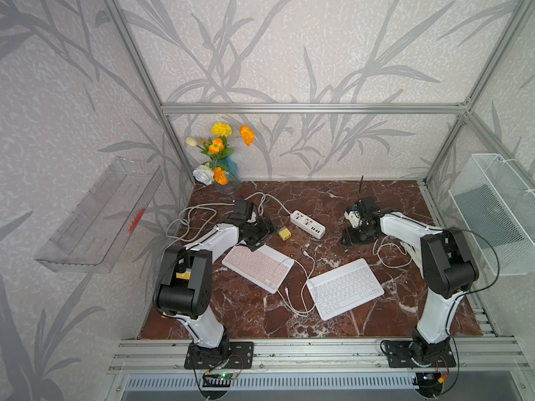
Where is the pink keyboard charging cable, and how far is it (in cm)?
(304, 315), 82.1 cm
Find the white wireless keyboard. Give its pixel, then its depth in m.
(340, 289), 0.878 m
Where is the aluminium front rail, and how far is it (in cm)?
(129, 355), 76.6 cm
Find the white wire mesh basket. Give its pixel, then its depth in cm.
(525, 240), 60.3 cm
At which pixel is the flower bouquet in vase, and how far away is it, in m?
(221, 171), 0.901 m
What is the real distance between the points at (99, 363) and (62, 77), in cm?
76.8
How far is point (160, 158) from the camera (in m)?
0.999
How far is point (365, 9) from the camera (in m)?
0.743
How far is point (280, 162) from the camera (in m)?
1.202
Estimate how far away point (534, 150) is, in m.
0.720
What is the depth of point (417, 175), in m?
1.268
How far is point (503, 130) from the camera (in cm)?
82.6
